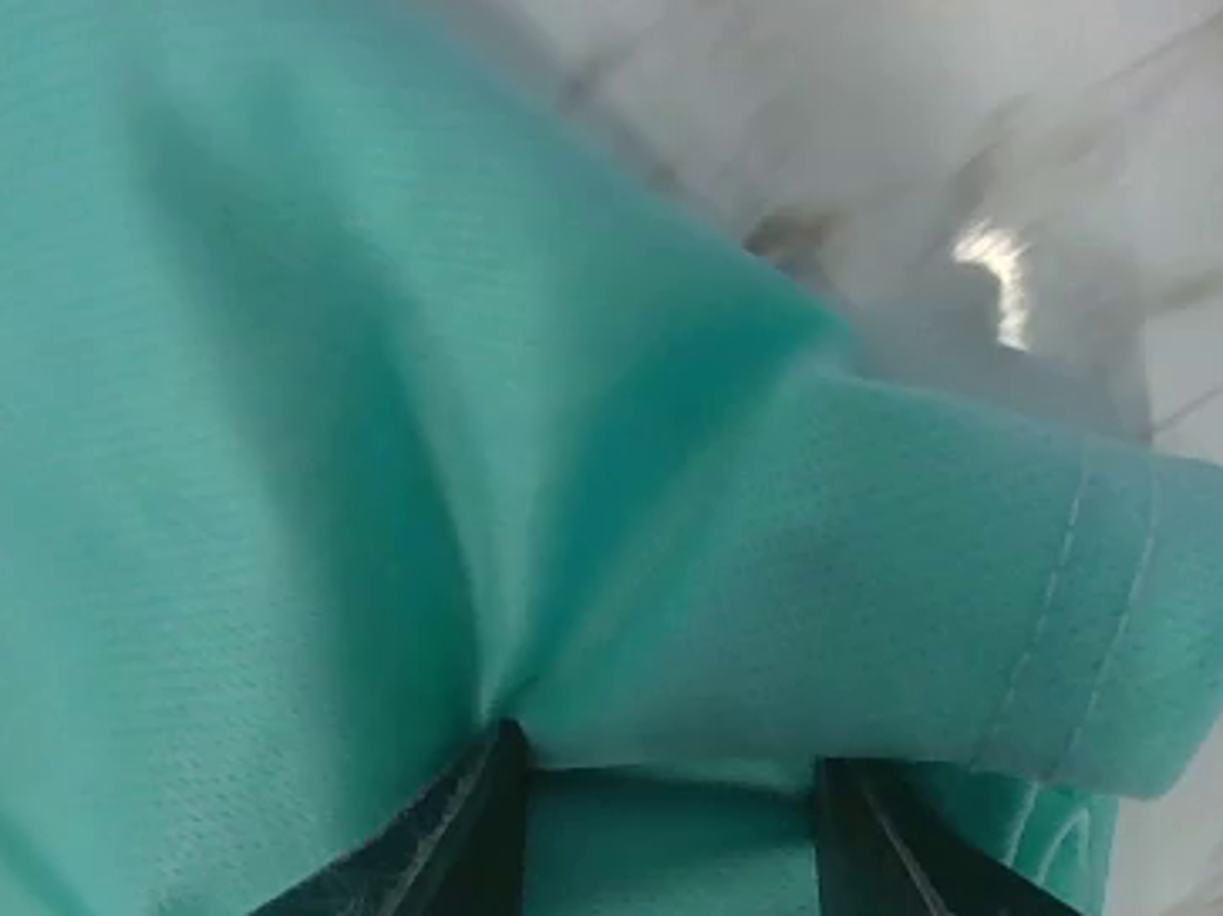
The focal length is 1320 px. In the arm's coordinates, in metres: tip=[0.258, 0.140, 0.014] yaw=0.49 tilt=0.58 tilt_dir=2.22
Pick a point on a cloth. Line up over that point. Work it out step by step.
Cloth: at (166, 412)
Going straight down, the gripper lands at: (664, 766)
Offset right in the picture ~ -0.052 m
Offset up in the picture ~ 0.040 m
Picture right, in the arm's axes = (cos(yaw), sin(yaw)) = (cos(0.49), sin(0.49)) = (0.882, 0.471)
Picture up, in the arm's axes = (-sin(yaw), cos(yaw)) = (-0.471, 0.882)
Move = offset right * picture right + offset up * picture up = -0.052 * (0.882, 0.471) + 0.040 * (-0.471, 0.882) = (-0.065, 0.011) m
Target = tip + move = (0.258, 0.140) + (-0.065, 0.011) = (0.193, 0.151) m
Distance to move = sqrt((-0.065)**2 + 0.011**2) = 0.066 m
Lined up already (within 0.02 m)? 0.066 >= 0.02, so no
